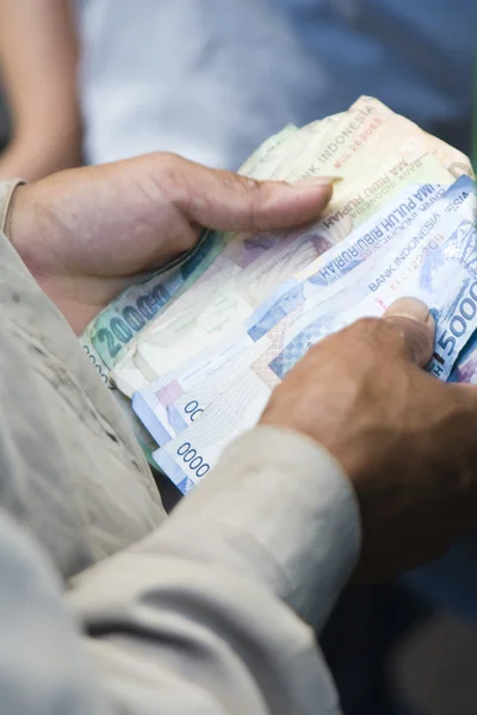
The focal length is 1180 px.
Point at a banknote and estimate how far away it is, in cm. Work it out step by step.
Location: (211, 244)
Endpoints: (82, 344), (394, 116)
Size in the image = √((394 − 82)² + (344 − 116)²) = 386 px
True size ≈ 14.3 cm
Depth = focal length × true size / size in the image = 1180 × 14.3 / 386 = 43.7 cm
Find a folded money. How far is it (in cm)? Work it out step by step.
Location: (290, 303)
Endpoints: (144, 422), (464, 176)
Size in the image = √((464 − 144)² + (422 − 176)²) = 404 px
True size ≈ 14.0 cm
Depth = focal length × true size / size in the image = 1180 × 14.0 / 404 = 40.9 cm
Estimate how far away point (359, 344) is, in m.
0.341
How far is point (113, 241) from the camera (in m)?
0.424
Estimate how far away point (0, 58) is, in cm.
52.9
